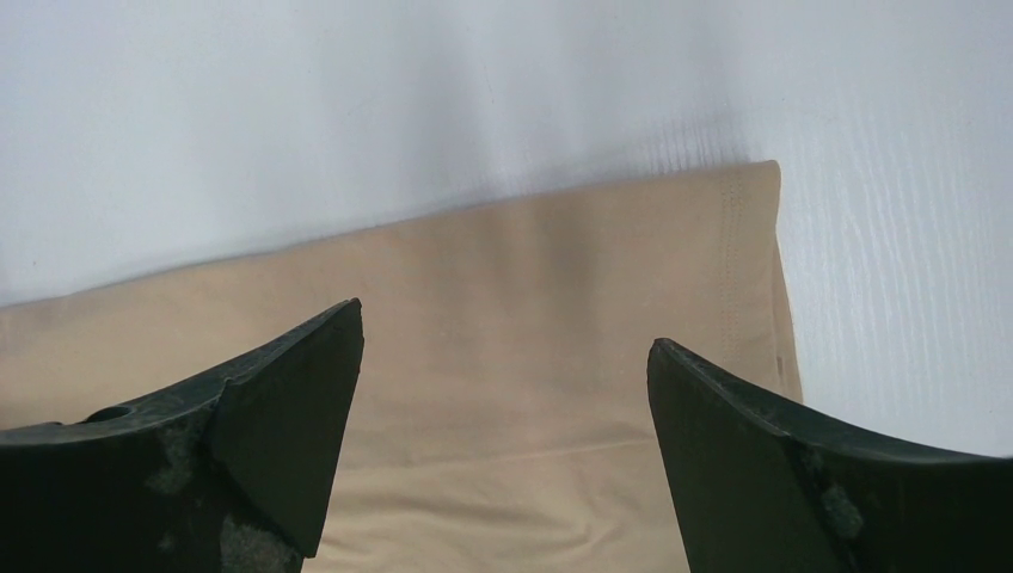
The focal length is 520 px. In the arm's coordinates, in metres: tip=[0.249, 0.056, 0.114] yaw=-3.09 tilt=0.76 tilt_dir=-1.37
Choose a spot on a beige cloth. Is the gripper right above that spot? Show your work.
Beige cloth: pixel (522, 293)
Where the gripper would land: (534, 294)
Offset right in the image ≈ -0.006 m
Offset up in the image ≈ 0.000 m
Image right, in the arm's axes = (cos(yaw), sin(yaw)) = (cos(-3.09), sin(-3.09)) = (-0.999, -0.052)
Image up, in the arm's axes = (-sin(yaw), cos(yaw)) = (0.052, -0.999)
Move = offset right × image right + offset up × image up = -0.006 × (-0.999, -0.052) + 0.000 × (0.052, -0.999) = (0.006, 0.000) m
New position = tip + move = (0.249, 0.056) + (0.006, 0.000) = (0.255, 0.056) m
Length of the move = √(0.006² + 0.000²) = 0.006 m
Lined up (within 0.02 m)? 0.006 < 0.02, so yes
